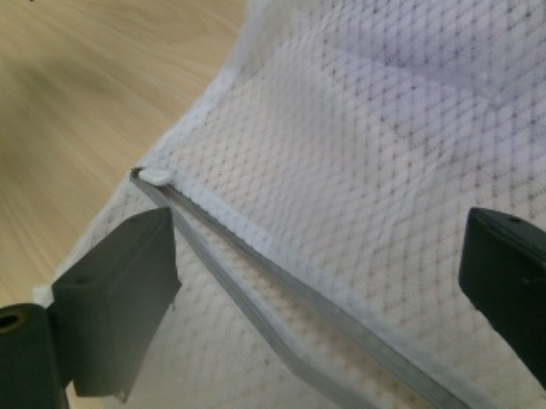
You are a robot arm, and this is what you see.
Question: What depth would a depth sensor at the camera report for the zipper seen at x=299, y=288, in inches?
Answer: 5.9 inches.

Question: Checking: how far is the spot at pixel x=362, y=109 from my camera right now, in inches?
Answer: 6.8 inches.

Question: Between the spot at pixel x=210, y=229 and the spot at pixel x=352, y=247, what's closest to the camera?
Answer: The spot at pixel x=352, y=247.

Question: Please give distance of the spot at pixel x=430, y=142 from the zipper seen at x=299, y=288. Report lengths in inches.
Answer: 3.2 inches.

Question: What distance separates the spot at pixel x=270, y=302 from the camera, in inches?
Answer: 6.0 inches.

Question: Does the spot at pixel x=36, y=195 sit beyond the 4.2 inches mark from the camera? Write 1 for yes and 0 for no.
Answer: 1

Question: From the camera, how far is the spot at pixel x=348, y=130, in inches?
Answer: 6.8 inches.

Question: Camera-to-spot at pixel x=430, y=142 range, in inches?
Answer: 6.0 inches.

